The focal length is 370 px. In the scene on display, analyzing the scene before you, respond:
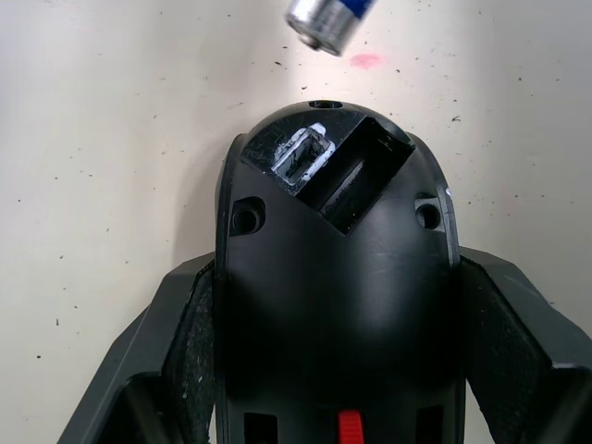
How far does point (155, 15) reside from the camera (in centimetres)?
12.7

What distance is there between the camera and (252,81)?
0.12 m

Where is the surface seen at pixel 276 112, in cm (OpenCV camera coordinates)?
(-0.6, -2.9, 9.6)

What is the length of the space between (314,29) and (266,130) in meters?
0.03

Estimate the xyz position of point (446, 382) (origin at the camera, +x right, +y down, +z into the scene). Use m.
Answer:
(0.033, 0.035, 0.079)

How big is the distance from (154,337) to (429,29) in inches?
5.03

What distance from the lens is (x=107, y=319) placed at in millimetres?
105

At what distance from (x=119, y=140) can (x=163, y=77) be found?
0.085 feet

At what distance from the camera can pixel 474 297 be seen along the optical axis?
0.254ft

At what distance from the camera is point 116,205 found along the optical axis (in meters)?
0.11

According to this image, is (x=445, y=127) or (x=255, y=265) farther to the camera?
(x=445, y=127)

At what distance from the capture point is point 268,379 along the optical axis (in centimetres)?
7.6

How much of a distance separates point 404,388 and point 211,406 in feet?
0.14

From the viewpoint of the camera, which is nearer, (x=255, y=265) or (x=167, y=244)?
(x=255, y=265)

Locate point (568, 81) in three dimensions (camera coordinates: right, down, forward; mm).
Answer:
(90, -46, 119)

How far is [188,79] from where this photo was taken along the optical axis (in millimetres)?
121

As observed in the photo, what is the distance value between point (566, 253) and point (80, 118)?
0.16 meters

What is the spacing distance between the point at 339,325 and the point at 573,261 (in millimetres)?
80

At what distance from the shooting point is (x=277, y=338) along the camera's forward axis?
77 mm

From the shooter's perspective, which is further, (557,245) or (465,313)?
(557,245)

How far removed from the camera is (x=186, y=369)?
0.06 m
